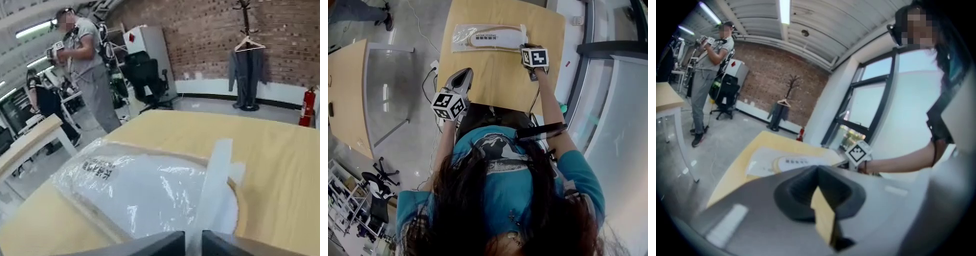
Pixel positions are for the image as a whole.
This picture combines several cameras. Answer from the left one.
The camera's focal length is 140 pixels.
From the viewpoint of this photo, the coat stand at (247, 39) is 1.56 metres away.
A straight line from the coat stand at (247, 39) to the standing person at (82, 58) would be 1.87 metres long.
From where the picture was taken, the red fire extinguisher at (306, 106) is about 1.11 metres away.
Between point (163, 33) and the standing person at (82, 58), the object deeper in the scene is point (163, 33).
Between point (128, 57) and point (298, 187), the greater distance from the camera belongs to point (128, 57).
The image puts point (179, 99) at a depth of 3.21 metres.
